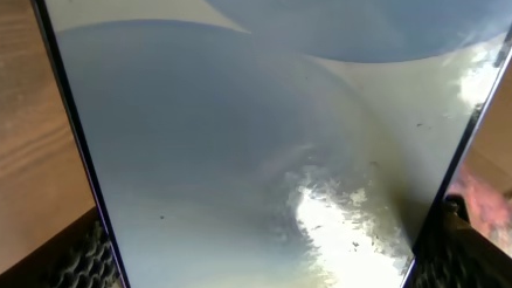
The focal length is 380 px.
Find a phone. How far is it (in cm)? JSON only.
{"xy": [281, 39], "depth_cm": 6.2}
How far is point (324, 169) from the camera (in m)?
0.08
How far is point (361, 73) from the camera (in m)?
0.07
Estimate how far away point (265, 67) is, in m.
0.06
